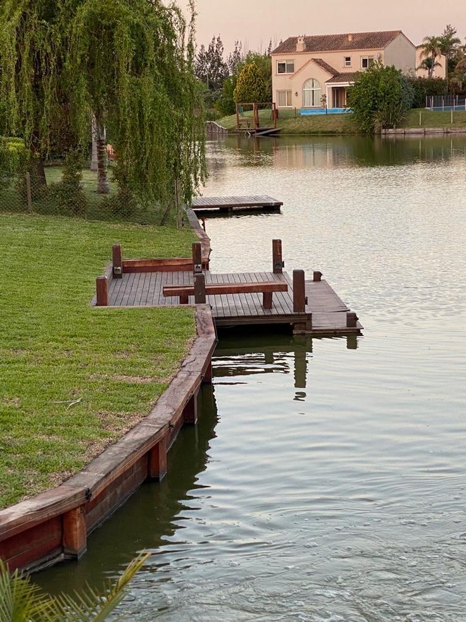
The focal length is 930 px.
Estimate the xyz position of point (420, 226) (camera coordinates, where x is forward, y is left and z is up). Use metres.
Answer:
(28.39, -5.75, 2.60)

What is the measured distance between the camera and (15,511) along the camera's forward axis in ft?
23.9

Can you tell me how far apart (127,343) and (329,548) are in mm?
5398

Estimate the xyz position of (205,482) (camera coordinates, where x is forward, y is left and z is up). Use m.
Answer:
(9.85, 0.29, -1.82)

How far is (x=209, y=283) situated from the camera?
1722cm

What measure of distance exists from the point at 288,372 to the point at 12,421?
19.1 feet

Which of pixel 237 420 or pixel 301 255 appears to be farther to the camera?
pixel 301 255

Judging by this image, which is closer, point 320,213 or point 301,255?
point 301,255

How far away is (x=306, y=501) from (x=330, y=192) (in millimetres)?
30533

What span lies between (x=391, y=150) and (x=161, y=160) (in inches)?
1628

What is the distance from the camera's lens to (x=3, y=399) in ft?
32.8

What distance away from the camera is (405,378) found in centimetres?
1356

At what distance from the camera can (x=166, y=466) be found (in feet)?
33.3

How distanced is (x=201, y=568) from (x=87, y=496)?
1.13 m

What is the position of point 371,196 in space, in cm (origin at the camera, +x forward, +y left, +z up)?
(3638, -546, 447)

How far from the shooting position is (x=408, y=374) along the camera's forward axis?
45.1ft

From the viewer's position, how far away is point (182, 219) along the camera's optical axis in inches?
1011

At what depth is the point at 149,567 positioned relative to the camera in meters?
7.90

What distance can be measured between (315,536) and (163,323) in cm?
606

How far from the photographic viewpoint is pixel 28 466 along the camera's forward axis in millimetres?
8297

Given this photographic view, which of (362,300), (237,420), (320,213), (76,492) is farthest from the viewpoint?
(320,213)

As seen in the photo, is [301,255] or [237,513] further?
[301,255]

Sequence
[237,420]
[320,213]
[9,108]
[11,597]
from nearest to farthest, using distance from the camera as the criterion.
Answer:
[11,597], [237,420], [9,108], [320,213]
